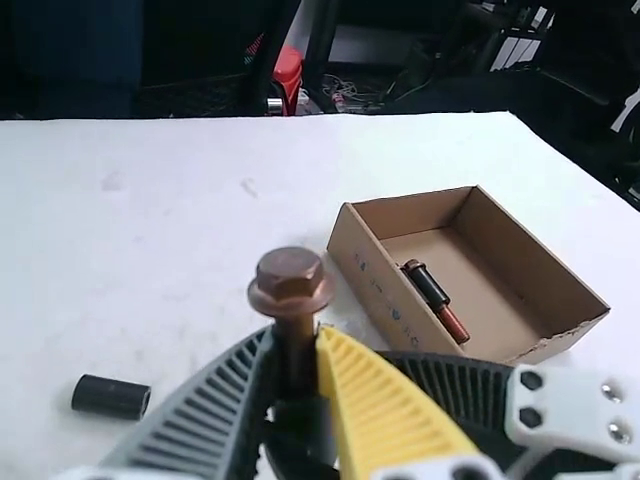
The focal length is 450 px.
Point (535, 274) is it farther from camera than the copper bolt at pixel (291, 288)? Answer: yes
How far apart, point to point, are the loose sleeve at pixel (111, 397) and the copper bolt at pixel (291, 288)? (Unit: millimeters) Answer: 228 mm
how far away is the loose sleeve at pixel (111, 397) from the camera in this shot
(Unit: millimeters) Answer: 283 mm
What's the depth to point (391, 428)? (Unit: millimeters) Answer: 85 mm
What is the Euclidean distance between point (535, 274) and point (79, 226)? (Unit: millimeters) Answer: 431 mm
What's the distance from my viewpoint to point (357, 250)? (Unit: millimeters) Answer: 412 mm
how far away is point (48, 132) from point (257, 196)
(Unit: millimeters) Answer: 232 mm
